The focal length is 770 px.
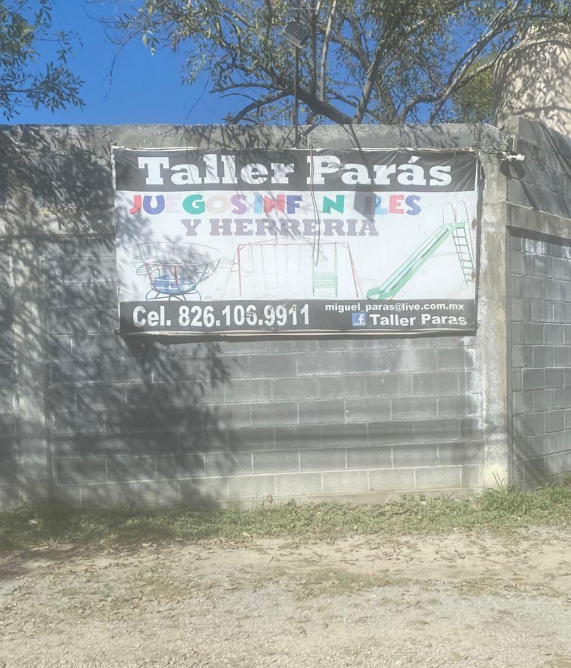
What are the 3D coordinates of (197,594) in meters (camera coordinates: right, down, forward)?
(-0.57, 1.68, 5.00)

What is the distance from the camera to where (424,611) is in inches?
185

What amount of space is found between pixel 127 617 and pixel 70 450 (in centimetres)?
250

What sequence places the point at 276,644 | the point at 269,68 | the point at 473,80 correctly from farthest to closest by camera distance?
the point at 473,80 → the point at 269,68 → the point at 276,644

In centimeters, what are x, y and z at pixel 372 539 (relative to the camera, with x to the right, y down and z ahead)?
(70, 165, 626)

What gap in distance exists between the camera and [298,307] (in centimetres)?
701

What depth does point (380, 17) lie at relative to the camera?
973 centimetres

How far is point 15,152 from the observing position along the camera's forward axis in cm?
680

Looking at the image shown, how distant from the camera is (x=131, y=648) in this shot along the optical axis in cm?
413

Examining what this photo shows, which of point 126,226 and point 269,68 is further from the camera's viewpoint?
point 269,68

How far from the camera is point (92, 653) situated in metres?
4.06

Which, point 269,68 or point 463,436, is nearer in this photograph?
point 463,436

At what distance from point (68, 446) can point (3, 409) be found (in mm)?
651

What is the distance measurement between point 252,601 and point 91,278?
3.30m

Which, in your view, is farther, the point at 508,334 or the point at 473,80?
the point at 473,80

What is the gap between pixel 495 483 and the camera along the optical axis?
23.8ft

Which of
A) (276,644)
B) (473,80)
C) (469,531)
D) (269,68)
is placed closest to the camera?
(276,644)

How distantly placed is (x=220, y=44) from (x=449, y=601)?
6303mm

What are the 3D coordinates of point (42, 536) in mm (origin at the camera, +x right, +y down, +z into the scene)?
(-1970, 1637, 6222)

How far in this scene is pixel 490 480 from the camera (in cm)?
726

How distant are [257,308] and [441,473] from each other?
90.4 inches

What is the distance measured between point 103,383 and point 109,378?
2.5 inches

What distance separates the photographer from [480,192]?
7.31 metres
